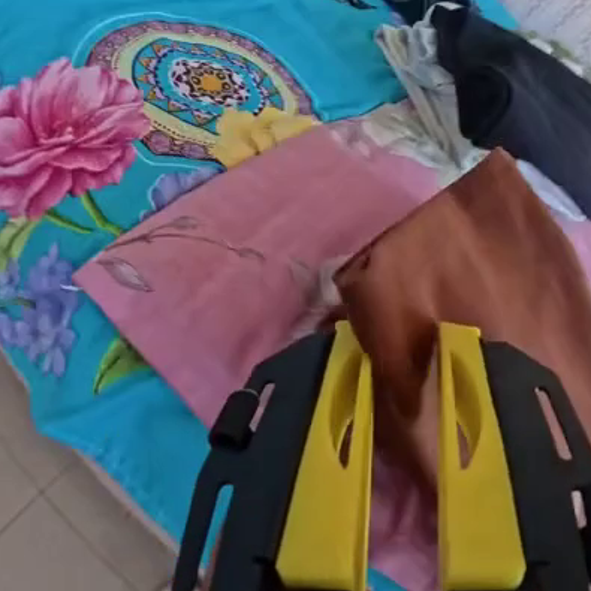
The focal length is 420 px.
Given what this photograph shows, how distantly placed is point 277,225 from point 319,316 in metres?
0.071

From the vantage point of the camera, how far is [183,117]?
314mm

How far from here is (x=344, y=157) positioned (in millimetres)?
356

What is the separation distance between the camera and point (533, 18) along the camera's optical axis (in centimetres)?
161.3

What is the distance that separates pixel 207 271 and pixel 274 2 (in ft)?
1.451

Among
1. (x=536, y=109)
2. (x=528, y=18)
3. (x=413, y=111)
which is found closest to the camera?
(x=536, y=109)

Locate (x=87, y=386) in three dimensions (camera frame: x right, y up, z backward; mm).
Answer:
(-125, -51, -237)

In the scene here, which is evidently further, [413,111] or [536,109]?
[413,111]

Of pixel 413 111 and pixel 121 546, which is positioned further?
pixel 121 546

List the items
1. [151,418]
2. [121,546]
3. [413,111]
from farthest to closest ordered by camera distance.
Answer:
[121,546]
[413,111]
[151,418]

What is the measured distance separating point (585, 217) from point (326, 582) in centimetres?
69.3

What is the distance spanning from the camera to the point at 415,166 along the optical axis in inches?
15.72

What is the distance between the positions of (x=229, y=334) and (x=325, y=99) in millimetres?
298

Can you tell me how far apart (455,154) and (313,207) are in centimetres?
26.1

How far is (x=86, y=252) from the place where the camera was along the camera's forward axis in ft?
0.816

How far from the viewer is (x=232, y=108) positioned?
1.123 feet

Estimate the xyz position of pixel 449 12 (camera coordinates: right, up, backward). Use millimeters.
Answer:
(176, 373, -452)

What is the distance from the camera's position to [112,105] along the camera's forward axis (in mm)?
295

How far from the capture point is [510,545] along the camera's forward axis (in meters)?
0.056

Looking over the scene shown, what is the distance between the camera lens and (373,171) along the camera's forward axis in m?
0.360

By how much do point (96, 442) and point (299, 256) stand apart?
0.178m

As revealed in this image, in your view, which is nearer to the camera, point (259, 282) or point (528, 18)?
point (259, 282)

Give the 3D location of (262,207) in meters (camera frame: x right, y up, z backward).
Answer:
(-0.024, 0.060, -0.292)
